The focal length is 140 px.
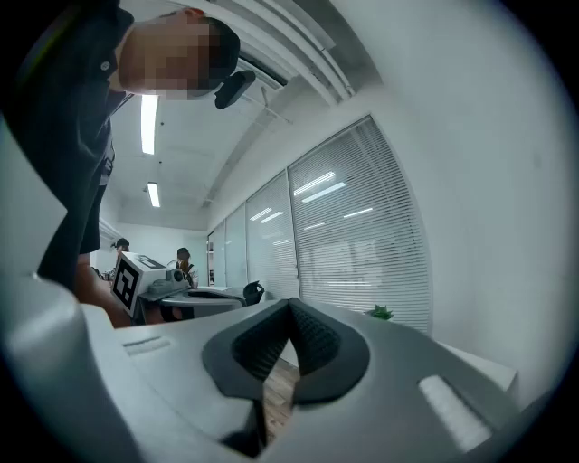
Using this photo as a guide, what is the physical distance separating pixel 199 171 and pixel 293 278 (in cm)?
365.0

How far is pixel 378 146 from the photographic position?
884 millimetres

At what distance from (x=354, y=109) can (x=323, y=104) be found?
1.605ft

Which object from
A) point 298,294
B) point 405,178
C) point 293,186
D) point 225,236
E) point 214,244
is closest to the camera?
point 405,178

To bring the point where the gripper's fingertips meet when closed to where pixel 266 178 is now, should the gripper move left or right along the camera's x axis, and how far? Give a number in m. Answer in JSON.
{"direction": "left", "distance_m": 0.339}

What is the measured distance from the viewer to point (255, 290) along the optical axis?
1531 millimetres

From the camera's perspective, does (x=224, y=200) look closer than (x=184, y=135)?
No

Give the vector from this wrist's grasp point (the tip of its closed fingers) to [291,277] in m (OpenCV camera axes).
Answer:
(0.036, 0.462, 1.319)

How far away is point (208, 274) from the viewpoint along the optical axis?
4393 millimetres

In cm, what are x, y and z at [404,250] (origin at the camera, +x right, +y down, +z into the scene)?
(75.3, 14.1, 73.0)

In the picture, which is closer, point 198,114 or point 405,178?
point 405,178

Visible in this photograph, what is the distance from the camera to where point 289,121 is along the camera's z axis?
5.398ft

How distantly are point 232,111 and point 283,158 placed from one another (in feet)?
4.713

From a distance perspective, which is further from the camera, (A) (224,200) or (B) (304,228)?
(A) (224,200)

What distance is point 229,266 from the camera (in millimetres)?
2851

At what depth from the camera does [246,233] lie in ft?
7.666

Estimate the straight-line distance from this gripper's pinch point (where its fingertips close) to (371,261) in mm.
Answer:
1002

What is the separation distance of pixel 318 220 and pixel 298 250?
15.13 inches

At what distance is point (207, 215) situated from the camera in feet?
15.868

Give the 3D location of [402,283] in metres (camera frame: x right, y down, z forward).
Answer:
(0.740, 0.355, 0.711)

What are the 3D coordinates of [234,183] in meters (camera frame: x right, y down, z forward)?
(-1.293, -1.103, 3.041)

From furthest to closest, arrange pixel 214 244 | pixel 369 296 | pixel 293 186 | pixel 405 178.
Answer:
pixel 214 244 > pixel 293 186 > pixel 369 296 > pixel 405 178

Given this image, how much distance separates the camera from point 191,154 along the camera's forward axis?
2.551 metres

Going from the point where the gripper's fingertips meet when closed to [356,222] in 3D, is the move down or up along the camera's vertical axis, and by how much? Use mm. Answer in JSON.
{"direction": "up", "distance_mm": 104}

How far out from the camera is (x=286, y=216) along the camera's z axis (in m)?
1.588

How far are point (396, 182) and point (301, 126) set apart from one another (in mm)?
1381

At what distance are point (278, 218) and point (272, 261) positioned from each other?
21.78 inches
